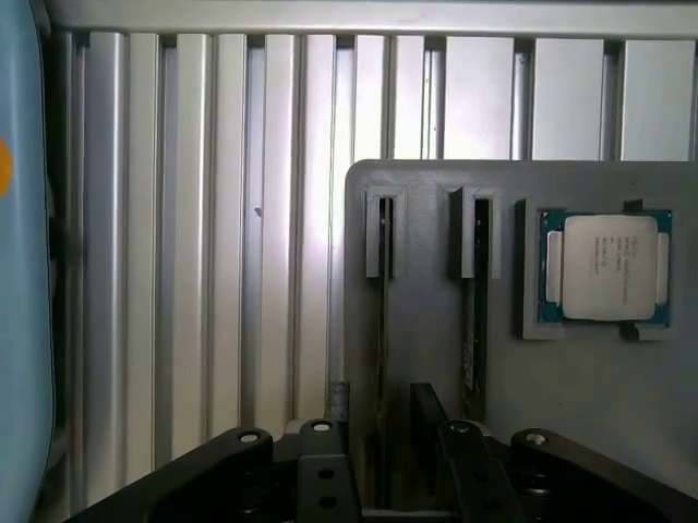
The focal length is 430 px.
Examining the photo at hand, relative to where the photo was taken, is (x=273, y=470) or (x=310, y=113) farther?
(x=310, y=113)

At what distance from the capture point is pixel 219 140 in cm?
19.8

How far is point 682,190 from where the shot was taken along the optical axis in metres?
0.183

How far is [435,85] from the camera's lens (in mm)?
194

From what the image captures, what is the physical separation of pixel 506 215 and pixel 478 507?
13.5 cm

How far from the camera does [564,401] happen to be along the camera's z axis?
0.608 feet

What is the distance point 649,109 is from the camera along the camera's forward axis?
0.190 meters

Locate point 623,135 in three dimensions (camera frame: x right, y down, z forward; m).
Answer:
(0.123, -0.059, 0.190)

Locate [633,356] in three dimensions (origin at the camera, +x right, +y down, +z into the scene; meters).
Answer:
(0.124, 0.039, 0.184)

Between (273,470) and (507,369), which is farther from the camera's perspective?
(507,369)

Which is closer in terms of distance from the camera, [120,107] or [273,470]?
[273,470]

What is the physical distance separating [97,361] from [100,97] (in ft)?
0.404

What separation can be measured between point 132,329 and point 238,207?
0.076 m

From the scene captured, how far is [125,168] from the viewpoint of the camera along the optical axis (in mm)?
198

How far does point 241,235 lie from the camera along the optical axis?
0.653 ft

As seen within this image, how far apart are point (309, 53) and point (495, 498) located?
0.617 ft

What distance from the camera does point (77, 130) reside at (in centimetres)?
19.8

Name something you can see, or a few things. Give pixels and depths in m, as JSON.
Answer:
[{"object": "silver table", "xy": [217, 274], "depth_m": 0.199}, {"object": "ram", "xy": [474, 316], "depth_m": 0.178}, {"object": "square chip", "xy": [609, 267], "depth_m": 0.171}, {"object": "grey holder", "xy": [588, 413], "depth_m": 0.185}]
